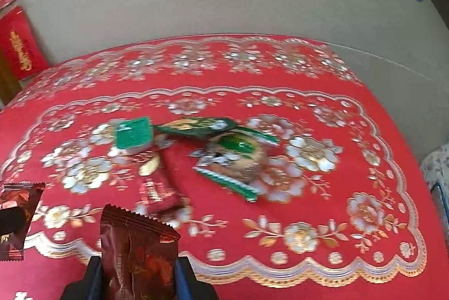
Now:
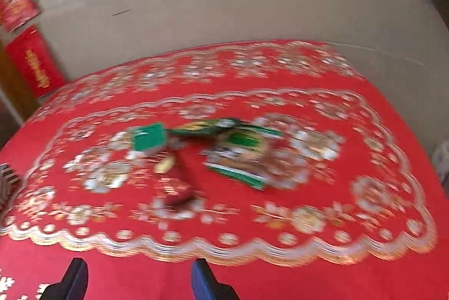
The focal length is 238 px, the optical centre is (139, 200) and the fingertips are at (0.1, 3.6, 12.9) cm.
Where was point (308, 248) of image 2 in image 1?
[300, 269]
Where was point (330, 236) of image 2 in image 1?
[323, 257]
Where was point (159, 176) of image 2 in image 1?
[143, 178]
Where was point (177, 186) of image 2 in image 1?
[163, 191]
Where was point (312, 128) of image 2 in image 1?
[309, 135]
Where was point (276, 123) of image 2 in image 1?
[271, 126]
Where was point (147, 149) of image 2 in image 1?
[132, 147]
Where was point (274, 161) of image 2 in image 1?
[268, 170]
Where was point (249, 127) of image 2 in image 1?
[242, 130]
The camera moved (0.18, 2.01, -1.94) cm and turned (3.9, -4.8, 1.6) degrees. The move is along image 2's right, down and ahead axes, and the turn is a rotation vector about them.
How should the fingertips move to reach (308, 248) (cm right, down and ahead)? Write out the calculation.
Match in image 1: (300, 269)
Lens distortion: too large to triangulate
Depth by eye ≈ 15.0 cm
Right of the camera ≈ 13.4 cm
Down from the camera ≈ 3.8 cm
Offset = (right, down, depth) - fingertips = (13.4, 3.8, 15.0) - (0.1, 3.6, 12.9) = (13.3, 0.2, 2.1) cm
Is that point where the fingertips would close? no
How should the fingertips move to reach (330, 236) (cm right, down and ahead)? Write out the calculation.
Match in image 1: (323, 257)
Lens distortion: too large to triangulate
Depth by eye ≈ 14.6 cm
Right of the camera ≈ 15.7 cm
Down from the camera ≈ 2.9 cm
Offset = (right, down, depth) - fingertips = (15.7, 2.9, 14.6) - (0.1, 3.6, 12.9) = (15.6, -0.7, 1.7) cm
Is that point where the fingertips would close? no
